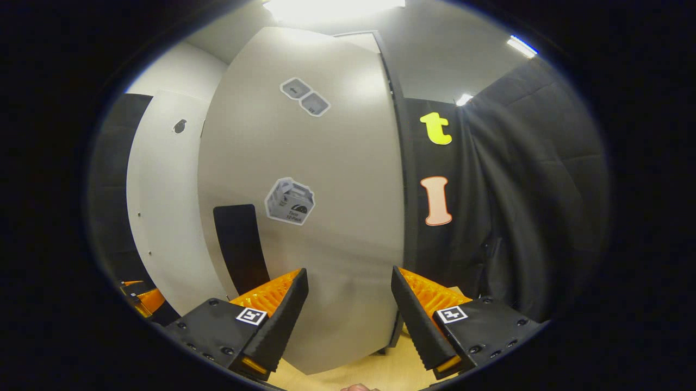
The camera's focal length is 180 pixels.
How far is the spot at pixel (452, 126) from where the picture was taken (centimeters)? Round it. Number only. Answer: 98
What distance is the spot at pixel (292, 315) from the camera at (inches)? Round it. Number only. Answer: 4
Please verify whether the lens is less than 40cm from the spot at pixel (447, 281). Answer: no
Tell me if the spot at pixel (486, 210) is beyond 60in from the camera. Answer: no
